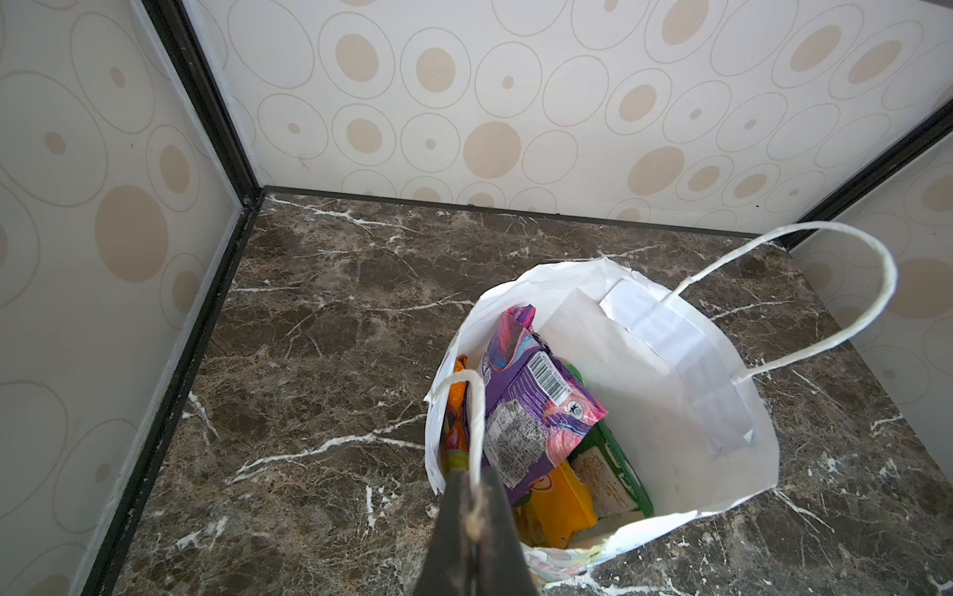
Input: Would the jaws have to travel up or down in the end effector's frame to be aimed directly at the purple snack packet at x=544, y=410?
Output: It's down in the gripper's frame.
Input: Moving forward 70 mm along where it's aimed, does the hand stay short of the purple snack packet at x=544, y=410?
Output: yep
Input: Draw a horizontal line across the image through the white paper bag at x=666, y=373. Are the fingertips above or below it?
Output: In the image, the fingertips are below the white paper bag at x=666, y=373.
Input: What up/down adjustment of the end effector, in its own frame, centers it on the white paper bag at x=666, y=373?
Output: Go 95 mm down.
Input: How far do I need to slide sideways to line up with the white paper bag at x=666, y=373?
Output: 170 mm to the right.
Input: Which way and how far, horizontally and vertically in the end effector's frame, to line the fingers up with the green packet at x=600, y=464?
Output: Shift 124 mm to the right and 186 mm down.
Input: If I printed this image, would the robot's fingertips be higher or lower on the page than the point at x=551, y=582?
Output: In the image, the robot's fingertips appear higher than the point at x=551, y=582.
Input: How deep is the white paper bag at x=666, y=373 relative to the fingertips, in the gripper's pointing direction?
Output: Looks like 165 mm.
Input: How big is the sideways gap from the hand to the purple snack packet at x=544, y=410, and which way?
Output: 52 mm to the right.
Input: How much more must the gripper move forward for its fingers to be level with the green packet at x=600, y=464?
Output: 153 mm in the pointing direction.
